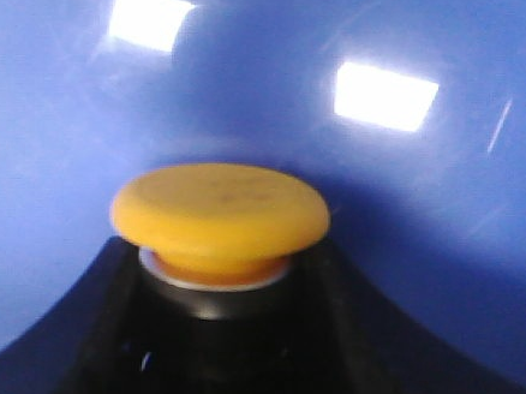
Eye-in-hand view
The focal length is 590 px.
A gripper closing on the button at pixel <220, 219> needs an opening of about 3.9 centimeters.
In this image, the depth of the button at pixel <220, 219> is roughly 9.8 centimeters.
